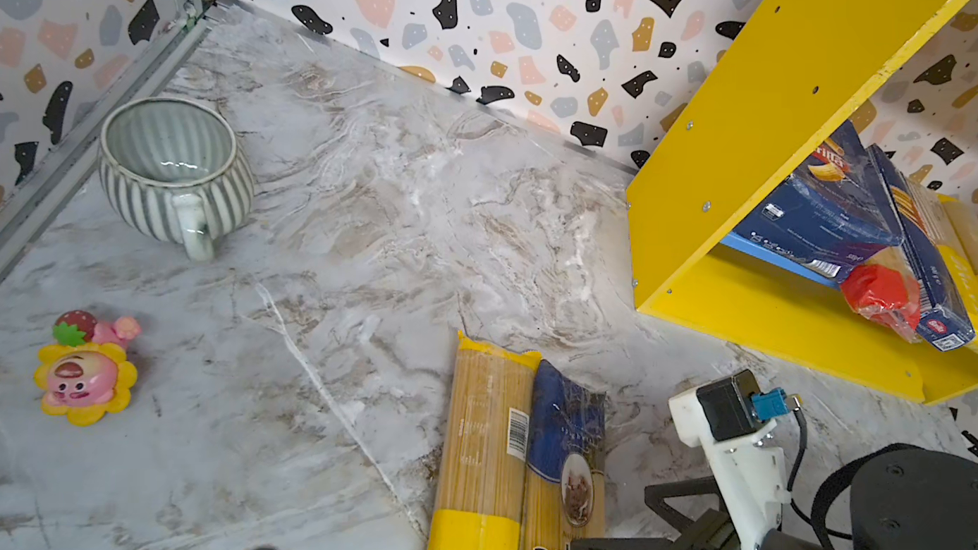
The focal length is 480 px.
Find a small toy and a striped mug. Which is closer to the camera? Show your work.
Small toy: pixel (84, 375), depth ≈ 30.7 cm
Striped mug: pixel (178, 187), depth ≈ 34.5 cm
Compare the depths: 30.7 < 34.5
Answer: small toy
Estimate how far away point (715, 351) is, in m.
0.588
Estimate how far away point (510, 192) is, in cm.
59.0
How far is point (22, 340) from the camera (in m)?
0.329
